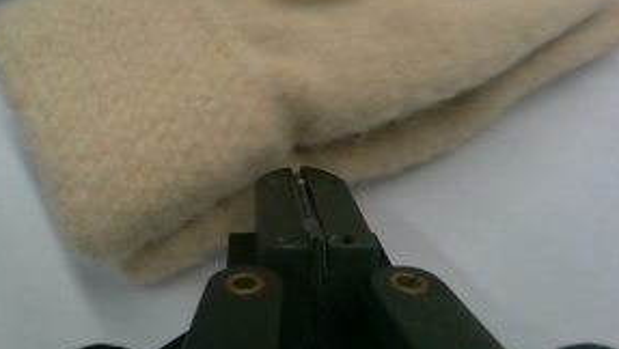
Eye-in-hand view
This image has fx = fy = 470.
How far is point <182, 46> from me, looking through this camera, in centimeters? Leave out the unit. 11.6
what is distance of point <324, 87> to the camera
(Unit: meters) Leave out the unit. 0.115
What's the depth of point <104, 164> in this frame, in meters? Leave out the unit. 0.089
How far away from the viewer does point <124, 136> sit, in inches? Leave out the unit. 4.2
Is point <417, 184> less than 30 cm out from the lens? yep
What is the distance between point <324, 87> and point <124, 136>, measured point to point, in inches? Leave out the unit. 1.9
